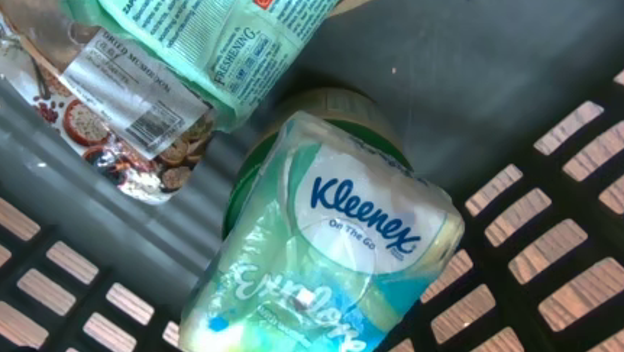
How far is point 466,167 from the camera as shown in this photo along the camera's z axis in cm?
22.1

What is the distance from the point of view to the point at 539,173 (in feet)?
0.619

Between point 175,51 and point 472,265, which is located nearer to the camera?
point 175,51

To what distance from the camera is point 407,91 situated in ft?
0.702

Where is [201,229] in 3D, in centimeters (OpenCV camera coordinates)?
(-5.8, 2.8, 24.3)

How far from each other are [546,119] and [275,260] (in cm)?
14.5

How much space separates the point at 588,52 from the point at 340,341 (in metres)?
0.161

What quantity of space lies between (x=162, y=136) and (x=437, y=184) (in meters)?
0.127

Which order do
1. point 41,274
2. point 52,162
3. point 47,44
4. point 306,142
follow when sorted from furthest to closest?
point 52,162 > point 41,274 > point 47,44 > point 306,142

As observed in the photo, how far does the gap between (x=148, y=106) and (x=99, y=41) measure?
0.029m

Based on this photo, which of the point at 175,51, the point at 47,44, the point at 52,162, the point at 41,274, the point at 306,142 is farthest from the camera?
the point at 52,162

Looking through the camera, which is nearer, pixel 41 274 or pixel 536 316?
pixel 536 316

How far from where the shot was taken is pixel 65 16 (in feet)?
0.537

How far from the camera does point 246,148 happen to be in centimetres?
22.7

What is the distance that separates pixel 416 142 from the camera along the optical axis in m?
0.222

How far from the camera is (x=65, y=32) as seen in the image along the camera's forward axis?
0.168 m

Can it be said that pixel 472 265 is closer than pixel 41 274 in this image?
Yes

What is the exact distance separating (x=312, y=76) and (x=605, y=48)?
0.390ft

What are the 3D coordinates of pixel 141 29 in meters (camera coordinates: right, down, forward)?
(-0.051, -0.044, 0.141)

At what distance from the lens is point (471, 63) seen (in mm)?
209

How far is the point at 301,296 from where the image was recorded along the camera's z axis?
12.2 centimetres

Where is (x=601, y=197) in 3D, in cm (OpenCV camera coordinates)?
(9.3, 0.7, 15.9)
